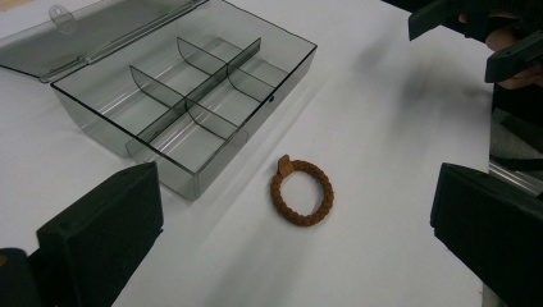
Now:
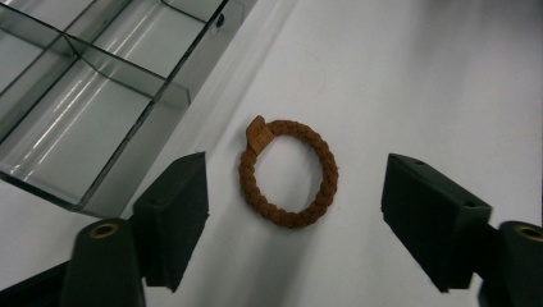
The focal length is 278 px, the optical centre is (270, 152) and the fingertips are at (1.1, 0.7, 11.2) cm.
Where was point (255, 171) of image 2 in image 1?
[280, 188]
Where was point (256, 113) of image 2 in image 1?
[285, 153]
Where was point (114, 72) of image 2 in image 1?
[204, 120]
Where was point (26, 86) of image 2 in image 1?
[159, 123]
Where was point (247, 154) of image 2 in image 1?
[277, 176]
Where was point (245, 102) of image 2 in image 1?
[277, 149]
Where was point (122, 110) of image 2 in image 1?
[204, 144]
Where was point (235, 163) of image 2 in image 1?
[268, 182]
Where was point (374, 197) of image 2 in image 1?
[357, 215]
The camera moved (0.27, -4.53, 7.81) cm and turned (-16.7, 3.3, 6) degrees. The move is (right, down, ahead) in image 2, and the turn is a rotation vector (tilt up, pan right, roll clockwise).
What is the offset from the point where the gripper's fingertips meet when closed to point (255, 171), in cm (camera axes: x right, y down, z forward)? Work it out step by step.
Same point in image 1: (280, 188)
Lens distortion: small
Corrected for the turn = (280, 188) rotated by (16.7, -3.3, -6) degrees = (263, 106)
Shift in y = 106 − 171 = -65 px
Pixels from centre = 106 − 152 = -46 px
Depth = (focal length × move down − pixels from centre × move ahead) / shift = (278 × (-4.53) − (-46) × 7.81) / (-65) = (-1259.34 − (-359.26)) / (-65) = -900.08 / (-65) = 13.8 cm
Right of the camera = (x − centre x) × depth / focal length = (255 − 270) × 13.8 / 278 = -0.7 cm
Down from the camera = (y − centre y) × depth / focal length = (171 − 152) × 13.8 / 278 = 0.9 cm
From the fingertips = (right, down, depth) − fingertips = (-0.7, 0.9, 13.8) − (1.1, 0.7, 11.2) = (-1.8, 0.2, 2.6) cm
Is that point where the fingertips would close? no
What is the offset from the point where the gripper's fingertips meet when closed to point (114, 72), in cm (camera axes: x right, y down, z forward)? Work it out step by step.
Same point in image 1: (204, 120)
Lens distortion: small
Corrected for the turn = (204, 120) rotated by (16.7, -3.3, -6) degrees = (173, 40)
Shift in x = 173 − 114 = 59 px
Pixels from centre = 173 − 270 = -97 px
Depth = (focal length × move right − pixels from centre × move ahead) / shift = (278 × 0.27 − (-97) × 7.81) / 59 = (75.06 − (-757.57)) / 59 = 832.63 / 59 = 14.1 cm
Right of the camera = (x − centre x) × depth / focal length = (114 − 270) × 14.1 / 278 = -7.9 cm
Down from the camera = (y − centre y) × depth / focal length = (72 − 152) × 14.1 / 278 = -4.1 cm
From the fingertips = (right, down, depth) − fingertips = (-7.9, -4.1, 14.1) − (1.1, 0.7, 11.2) = (-9.0, -4.8, 2.9) cm
Is that point where the fingertips would close? no
